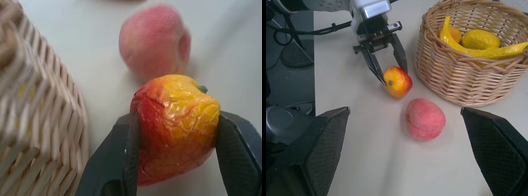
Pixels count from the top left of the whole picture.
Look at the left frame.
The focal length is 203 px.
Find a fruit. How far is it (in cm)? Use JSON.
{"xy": [175, 124], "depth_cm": 8.4}
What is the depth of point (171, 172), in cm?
9.7
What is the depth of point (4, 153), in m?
0.076
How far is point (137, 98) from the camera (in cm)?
10.1
